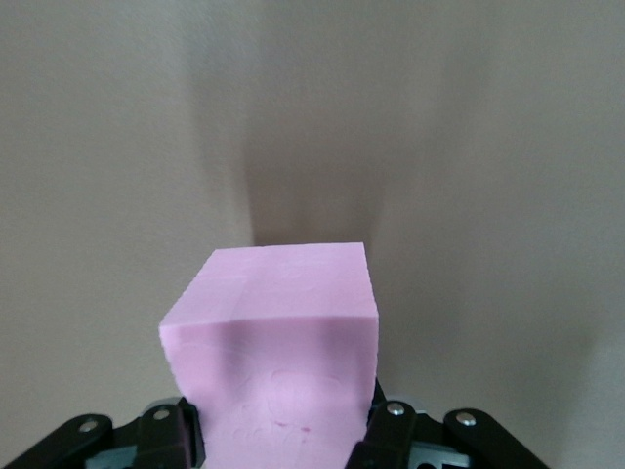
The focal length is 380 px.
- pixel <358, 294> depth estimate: 11 cm.
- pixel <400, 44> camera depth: 18 cm.
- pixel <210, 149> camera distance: 19 cm.
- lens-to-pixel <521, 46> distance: 18 cm.
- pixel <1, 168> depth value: 18 cm.
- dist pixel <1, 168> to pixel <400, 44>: 20 cm.
